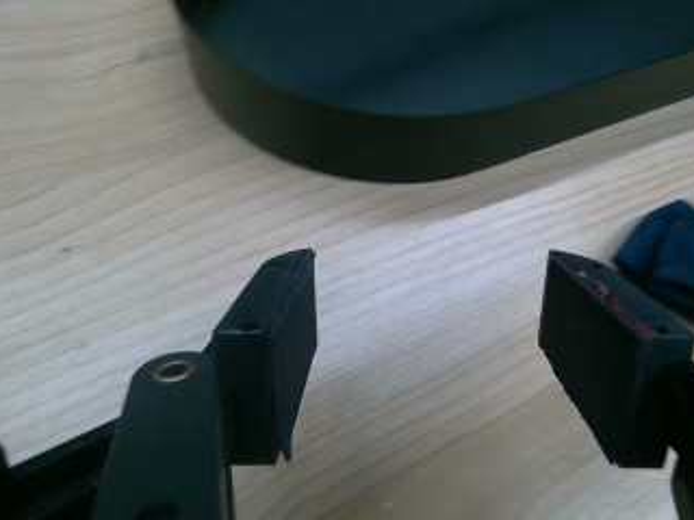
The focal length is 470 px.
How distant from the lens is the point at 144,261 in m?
0.136

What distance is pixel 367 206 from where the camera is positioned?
150 millimetres

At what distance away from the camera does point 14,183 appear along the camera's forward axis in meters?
0.149

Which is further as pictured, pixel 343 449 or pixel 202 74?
pixel 202 74

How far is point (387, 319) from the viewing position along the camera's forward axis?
0.130 metres

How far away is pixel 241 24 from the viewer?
0.192 metres

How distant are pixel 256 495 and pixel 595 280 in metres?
0.085

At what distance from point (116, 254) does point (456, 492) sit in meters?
0.110

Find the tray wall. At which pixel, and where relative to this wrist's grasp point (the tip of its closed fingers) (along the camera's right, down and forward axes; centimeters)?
[380, 141], offset (-0.9, -4.1, 2.7)

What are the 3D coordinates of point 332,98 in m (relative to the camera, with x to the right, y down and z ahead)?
(-0.005, -0.059, 0.173)

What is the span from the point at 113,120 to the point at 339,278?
9.7 centimetres

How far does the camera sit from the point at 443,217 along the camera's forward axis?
0.149 metres

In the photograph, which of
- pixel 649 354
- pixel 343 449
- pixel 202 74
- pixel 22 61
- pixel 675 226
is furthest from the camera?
pixel 22 61

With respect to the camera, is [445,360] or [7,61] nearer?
[445,360]

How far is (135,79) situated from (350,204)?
0.311 ft

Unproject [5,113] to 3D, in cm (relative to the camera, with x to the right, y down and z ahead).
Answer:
(-11.3, -4.9, 16.3)

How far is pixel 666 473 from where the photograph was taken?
4.20 inches

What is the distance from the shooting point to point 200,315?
129 mm
